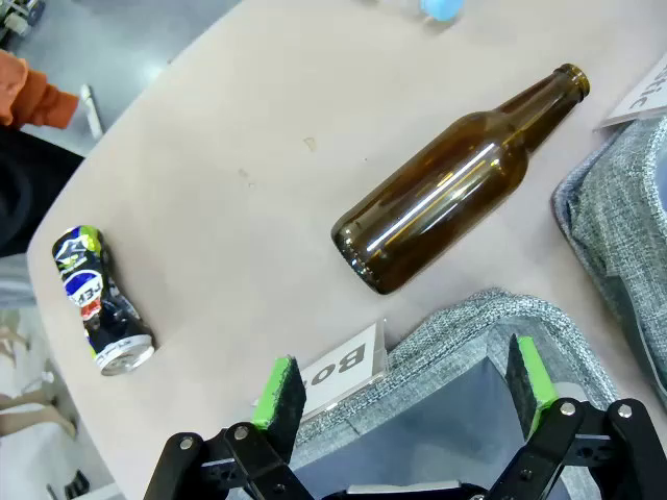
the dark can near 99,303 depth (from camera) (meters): 0.270
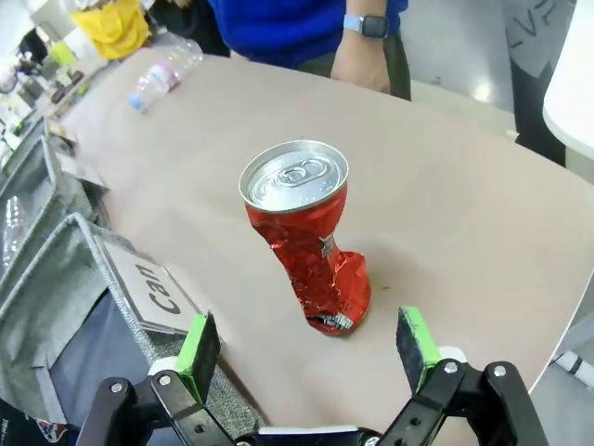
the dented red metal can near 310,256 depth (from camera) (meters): 0.168
